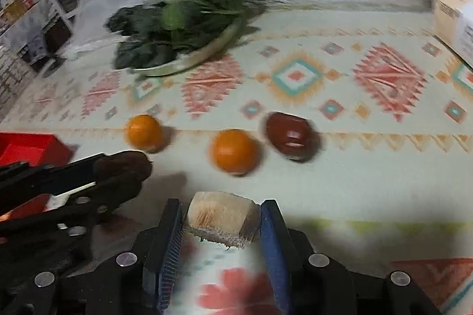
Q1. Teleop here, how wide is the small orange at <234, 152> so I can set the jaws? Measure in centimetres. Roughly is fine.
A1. roughly 3 cm

